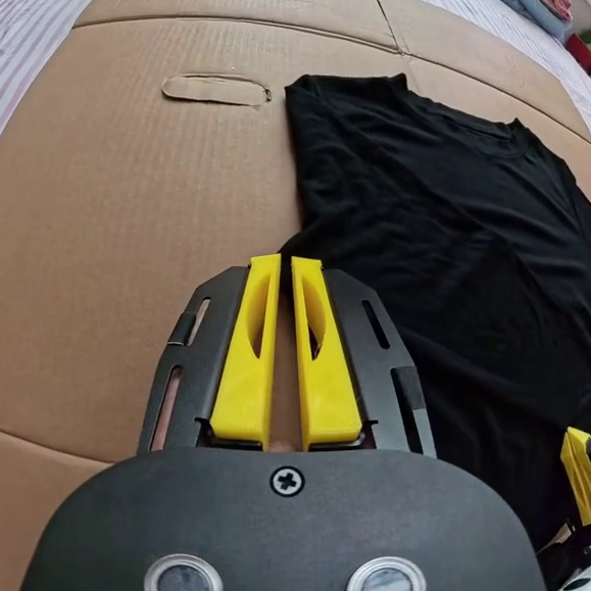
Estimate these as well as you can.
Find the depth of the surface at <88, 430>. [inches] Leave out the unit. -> 7.5
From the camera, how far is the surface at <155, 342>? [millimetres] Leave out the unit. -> 220
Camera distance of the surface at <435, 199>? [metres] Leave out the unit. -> 0.299
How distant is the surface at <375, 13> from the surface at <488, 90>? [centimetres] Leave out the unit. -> 27.9
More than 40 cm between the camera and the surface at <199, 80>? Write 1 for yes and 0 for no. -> 0
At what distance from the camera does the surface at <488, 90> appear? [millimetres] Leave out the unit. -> 412
